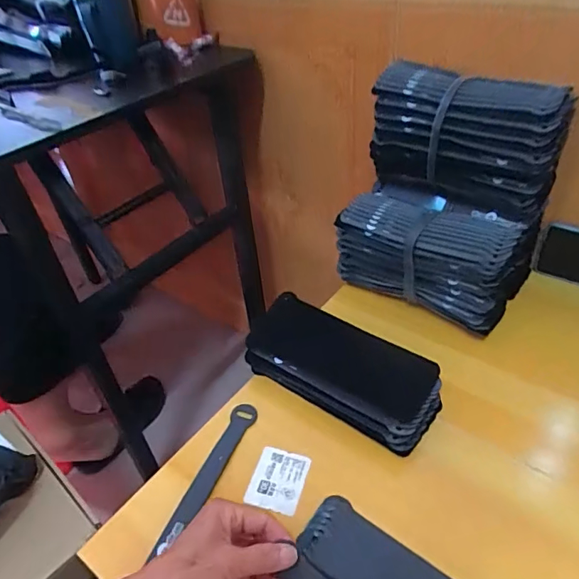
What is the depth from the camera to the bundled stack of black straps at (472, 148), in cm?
55.4
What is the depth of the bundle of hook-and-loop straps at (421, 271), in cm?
58.4
